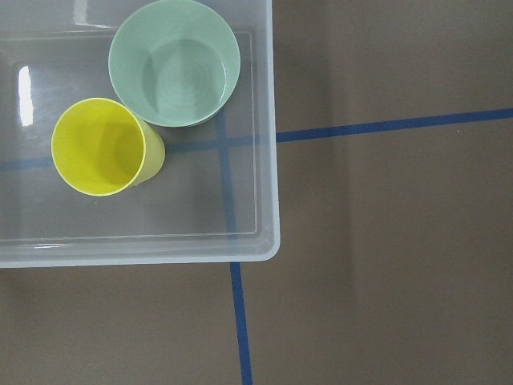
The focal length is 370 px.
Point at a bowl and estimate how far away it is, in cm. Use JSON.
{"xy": [175, 63], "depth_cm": 38.2}
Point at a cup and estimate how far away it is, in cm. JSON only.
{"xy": [99, 147], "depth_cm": 35.4}
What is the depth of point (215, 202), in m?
0.377
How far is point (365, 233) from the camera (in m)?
0.377
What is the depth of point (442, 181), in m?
0.381
